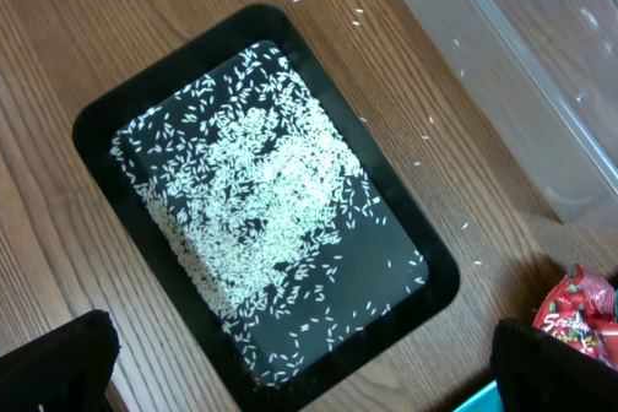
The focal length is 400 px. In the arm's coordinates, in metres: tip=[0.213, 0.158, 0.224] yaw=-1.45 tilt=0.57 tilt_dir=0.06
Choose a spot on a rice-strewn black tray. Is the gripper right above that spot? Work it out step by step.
Rice-strewn black tray: at (379, 282)
Where the gripper would land: (293, 264)
Gap right in the picture ≈ 0.070 m
Gap up in the picture ≈ -0.014 m
Picture right, in the arm's axes = (cos(yaw), sin(yaw)) = (cos(-1.45), sin(-1.45)) = (0.121, -0.993)
Picture up, in the arm's axes = (-sin(yaw), cos(yaw)) = (0.993, 0.121)
Move = gap right × picture right + gap up × picture up = 0.070 × (0.121, -0.993) + (-0.014) × (0.993, 0.121) = (-0.005, -0.071) m
New position = tip + move = (0.213, 0.158) + (-0.005, -0.071) = (0.208, 0.087) m
Length of the move = √((-0.005)² + (-0.071)²) = 0.071 m
Lined up (within 0.02 m)? 0.071 ≥ 0.02, so no
